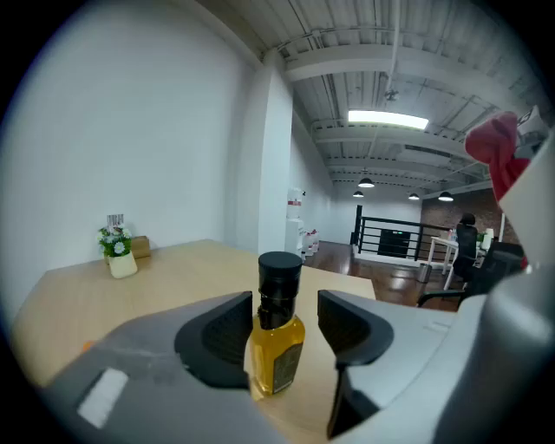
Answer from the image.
Work out how far point 320,105 is from the camera's viewpoint. Use m.
1.85 meters
Compute the depth of point 277,128 in camera coordinates. Use m.
1.12 meters
farther from camera: point 240,217 than point 312,218?
no
